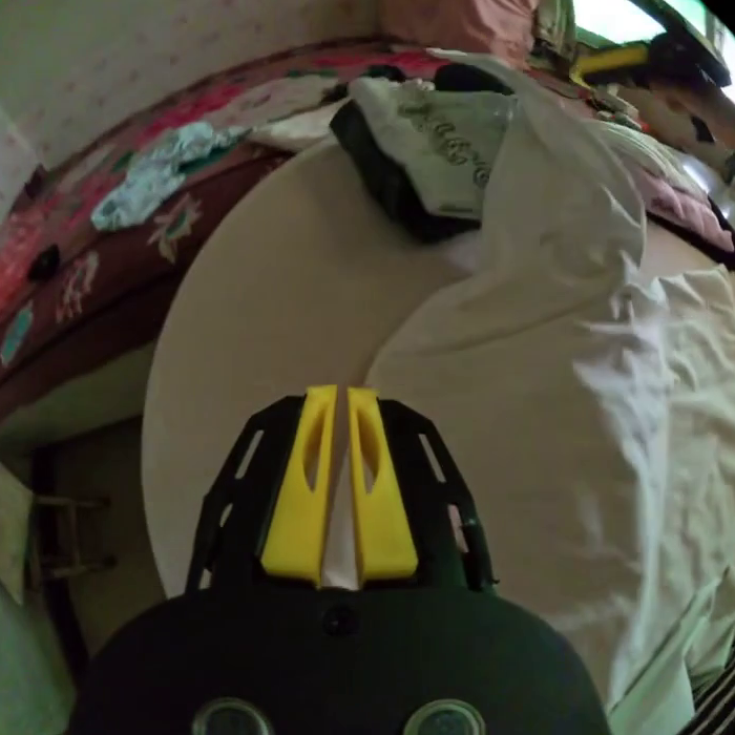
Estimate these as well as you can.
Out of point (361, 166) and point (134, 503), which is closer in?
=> point (361, 166)
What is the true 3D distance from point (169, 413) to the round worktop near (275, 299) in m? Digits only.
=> 0.148
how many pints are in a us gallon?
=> 8 pints
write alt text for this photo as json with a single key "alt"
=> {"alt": "a black gripper with yellow fingertips over a pale table partly covered by a light cloth, with folded clothing at the far side"}
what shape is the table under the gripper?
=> round
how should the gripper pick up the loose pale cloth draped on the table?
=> pinch it gently by an edge and lift slowly so it doesn't snag or drag the other clothes along.
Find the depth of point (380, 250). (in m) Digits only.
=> 0.289
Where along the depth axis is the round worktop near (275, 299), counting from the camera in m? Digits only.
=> 0.274
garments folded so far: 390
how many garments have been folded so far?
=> 390 garments have been folded so far.
